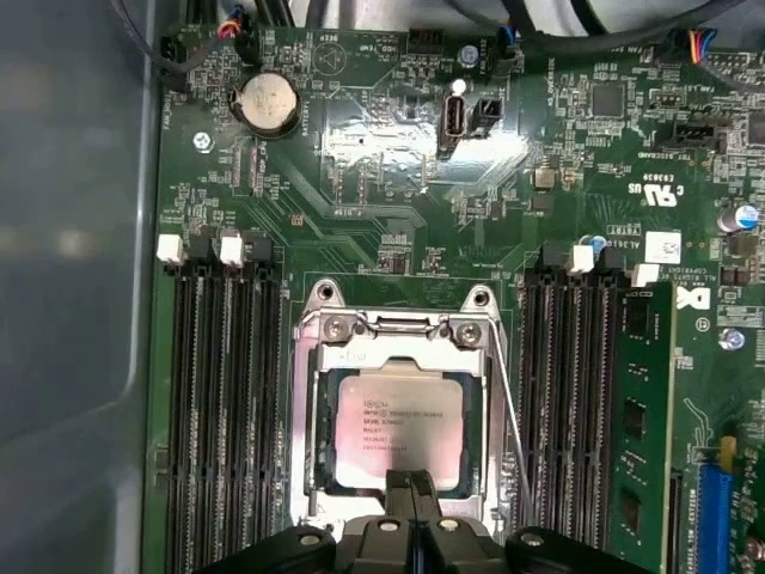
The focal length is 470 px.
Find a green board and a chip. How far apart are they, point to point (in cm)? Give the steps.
Green board: at (360, 206), depth ≈ 17.1 cm
Chip: at (606, 95), depth ≈ 17.2 cm
Offset across the image ≈ 9.9 cm
Depth offset = 17.2 - 17.1 = 0.1 cm
Distance = √(offset across the image² + depth offset²) = √(9.9² + 0.1²) = 9.9 cm
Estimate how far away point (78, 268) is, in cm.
13.3
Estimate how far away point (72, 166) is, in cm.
12.8
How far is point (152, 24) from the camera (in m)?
0.164
